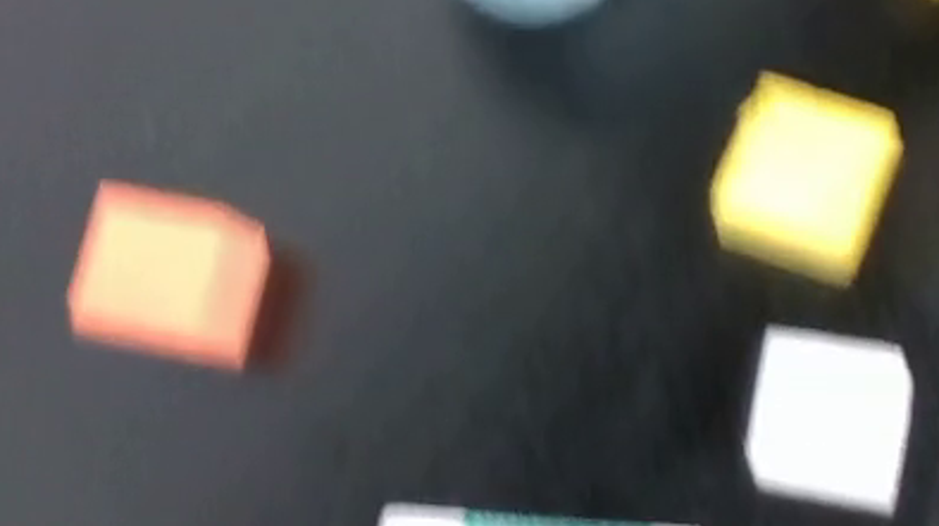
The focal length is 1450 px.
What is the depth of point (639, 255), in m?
0.405
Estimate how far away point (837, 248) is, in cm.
35.9
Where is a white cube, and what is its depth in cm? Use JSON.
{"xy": [830, 424], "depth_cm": 35.7}
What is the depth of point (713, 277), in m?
0.399
